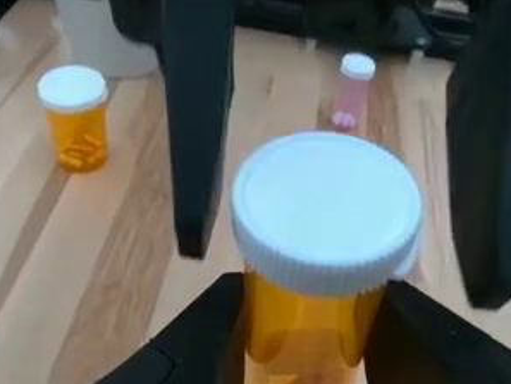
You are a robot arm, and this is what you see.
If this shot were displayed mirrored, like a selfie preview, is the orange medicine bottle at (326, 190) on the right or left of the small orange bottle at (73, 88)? left
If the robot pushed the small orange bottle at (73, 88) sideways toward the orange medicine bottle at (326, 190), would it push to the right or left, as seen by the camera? right
